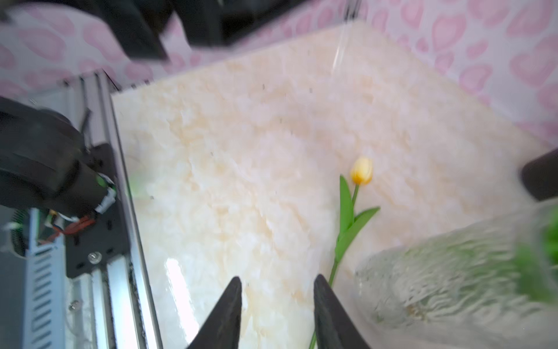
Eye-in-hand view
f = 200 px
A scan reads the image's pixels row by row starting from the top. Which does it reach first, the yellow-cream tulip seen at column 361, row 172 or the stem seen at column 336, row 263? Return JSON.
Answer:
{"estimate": "the yellow-cream tulip"}
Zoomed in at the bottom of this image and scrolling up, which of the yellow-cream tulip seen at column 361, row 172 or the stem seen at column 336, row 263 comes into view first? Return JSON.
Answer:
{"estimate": "the stem"}
